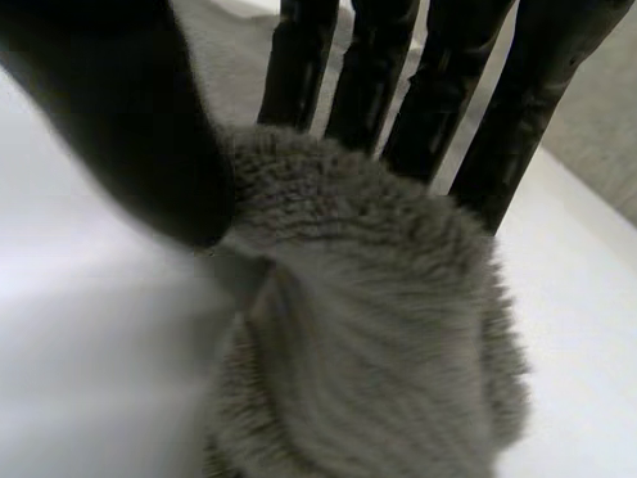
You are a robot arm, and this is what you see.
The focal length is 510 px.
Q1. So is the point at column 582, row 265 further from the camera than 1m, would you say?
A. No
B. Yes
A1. A.

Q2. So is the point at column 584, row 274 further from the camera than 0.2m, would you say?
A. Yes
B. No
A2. A.

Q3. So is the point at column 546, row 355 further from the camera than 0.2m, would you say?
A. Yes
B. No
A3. A.

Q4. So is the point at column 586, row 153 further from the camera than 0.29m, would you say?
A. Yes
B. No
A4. A.

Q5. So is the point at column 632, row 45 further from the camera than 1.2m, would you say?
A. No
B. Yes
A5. A.

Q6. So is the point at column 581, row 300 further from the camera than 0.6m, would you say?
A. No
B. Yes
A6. A.

